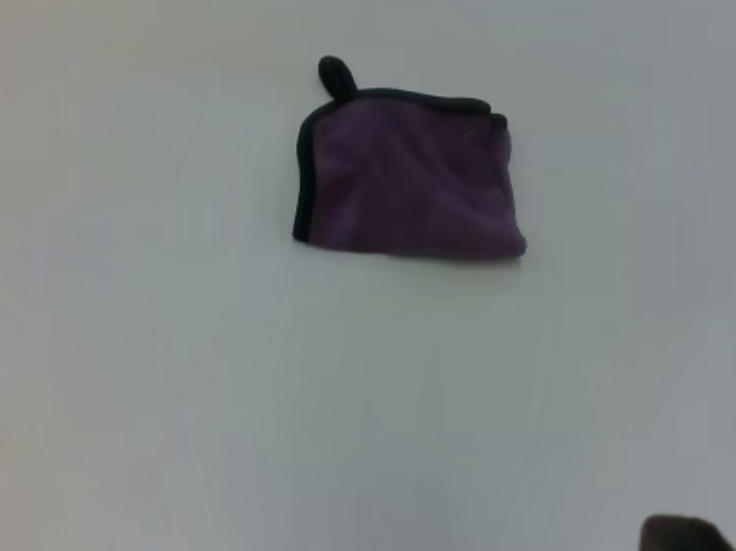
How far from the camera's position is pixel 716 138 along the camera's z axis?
0.655m

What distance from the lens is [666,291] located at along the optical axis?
0.585m

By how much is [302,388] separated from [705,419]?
0.209 m

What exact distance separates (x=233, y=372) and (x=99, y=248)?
0.103 meters

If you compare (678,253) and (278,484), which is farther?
(678,253)

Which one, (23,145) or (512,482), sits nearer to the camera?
(512,482)

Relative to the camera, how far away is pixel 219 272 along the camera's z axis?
1.826 feet

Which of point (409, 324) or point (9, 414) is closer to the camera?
point (9, 414)

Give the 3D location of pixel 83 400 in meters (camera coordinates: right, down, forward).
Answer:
(-0.137, 0.061, 0.507)

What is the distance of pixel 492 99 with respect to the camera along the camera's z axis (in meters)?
0.651

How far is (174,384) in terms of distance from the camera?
517mm

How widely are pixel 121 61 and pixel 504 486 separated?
1.107 ft

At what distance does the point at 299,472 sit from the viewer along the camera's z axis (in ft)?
1.639

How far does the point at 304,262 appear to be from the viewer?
567mm

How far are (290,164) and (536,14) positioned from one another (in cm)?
21.2

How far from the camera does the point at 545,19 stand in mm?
695

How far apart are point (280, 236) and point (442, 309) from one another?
9.7cm

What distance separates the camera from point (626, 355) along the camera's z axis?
0.559 metres

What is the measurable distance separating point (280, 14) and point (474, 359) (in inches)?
10.49

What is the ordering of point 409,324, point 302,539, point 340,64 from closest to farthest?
point 302,539 → point 409,324 → point 340,64

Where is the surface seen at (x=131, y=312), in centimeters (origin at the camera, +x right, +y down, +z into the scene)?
(-12.1, 1.9, 53.7)

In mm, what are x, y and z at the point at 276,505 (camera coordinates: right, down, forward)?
(-43, 108, 489)

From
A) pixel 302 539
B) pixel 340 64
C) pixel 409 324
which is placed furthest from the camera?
pixel 340 64
